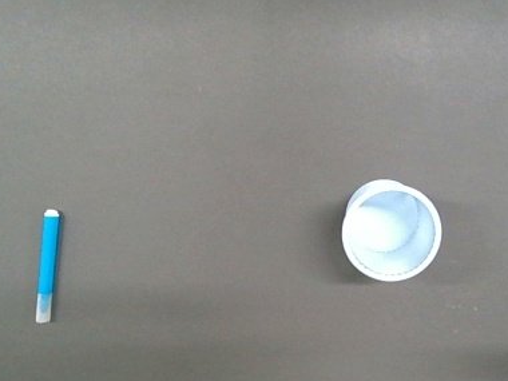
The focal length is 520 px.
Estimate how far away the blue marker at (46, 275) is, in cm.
62.1
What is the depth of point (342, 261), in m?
0.578
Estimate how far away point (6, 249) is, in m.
0.589
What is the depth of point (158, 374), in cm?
61.2
